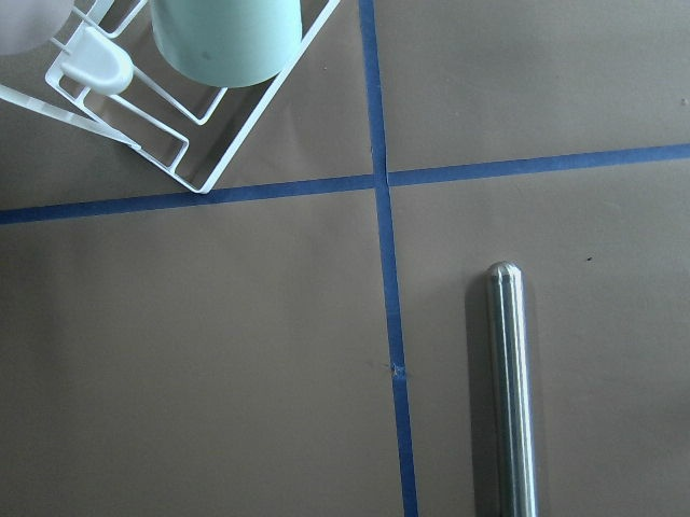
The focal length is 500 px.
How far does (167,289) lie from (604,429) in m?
0.323

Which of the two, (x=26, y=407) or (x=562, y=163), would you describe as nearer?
(x=562, y=163)

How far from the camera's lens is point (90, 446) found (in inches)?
14.35

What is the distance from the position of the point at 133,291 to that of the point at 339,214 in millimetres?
156

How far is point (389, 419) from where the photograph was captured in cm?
35.6

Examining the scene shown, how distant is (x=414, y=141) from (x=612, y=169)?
13.6 centimetres

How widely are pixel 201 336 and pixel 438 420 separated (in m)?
0.179

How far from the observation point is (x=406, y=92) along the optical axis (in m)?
0.342

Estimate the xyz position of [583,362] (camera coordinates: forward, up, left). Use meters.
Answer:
(0.349, -0.070, -0.166)

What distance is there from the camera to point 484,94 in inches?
13.40

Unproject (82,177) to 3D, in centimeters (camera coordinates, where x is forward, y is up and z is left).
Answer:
(35.4, 6.0, 18.6)

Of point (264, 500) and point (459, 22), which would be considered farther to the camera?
point (264, 500)

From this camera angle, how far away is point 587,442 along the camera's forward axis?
0.352m

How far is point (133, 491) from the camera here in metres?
0.365

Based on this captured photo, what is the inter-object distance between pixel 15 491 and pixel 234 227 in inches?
10.08

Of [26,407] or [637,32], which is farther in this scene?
[26,407]

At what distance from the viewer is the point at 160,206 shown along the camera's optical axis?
13.89 inches

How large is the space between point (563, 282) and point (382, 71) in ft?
0.627

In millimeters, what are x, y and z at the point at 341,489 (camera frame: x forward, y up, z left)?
(360, -164, 3)

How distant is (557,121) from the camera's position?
34.0cm

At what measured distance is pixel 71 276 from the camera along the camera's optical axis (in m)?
0.358
